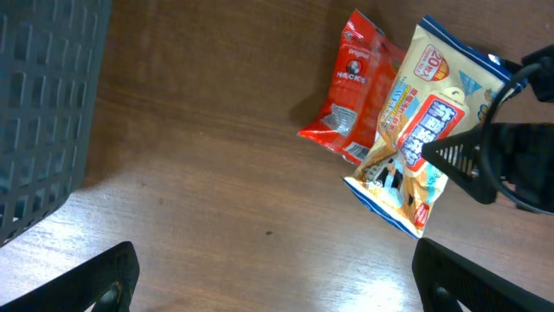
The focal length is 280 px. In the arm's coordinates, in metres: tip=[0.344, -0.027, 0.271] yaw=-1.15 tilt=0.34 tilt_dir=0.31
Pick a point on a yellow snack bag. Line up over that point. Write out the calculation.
Yellow snack bag: pixel (425, 130)
Going straight down, the gripper lands at: (269, 156)
Error right in the image ≈ 0.176 m
Error up in the image ≈ 0.038 m
Image right, in the arm's axes = (cos(yaw), sin(yaw)) = (cos(-1.15), sin(-1.15)) = (0.408, -0.913)
Image up, in the arm's axes = (-sin(yaw), cos(yaw)) = (0.913, 0.408)
Move = error right * image right + error up * image up = 0.176 * (0.408, -0.913) + 0.038 * (0.913, 0.408) = (0.107, -0.145) m
Goal = tip + move = (0.344, -0.027) + (0.107, -0.145) = (0.451, -0.172) m
Distance to move = sqrt(0.107^2 + (-0.145)^2) = 0.180 m
Lined up already (within 0.02 m)? 0.180 >= 0.02, so no
